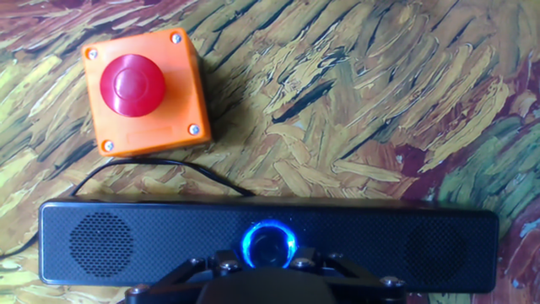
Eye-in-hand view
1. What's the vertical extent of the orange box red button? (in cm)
8.7
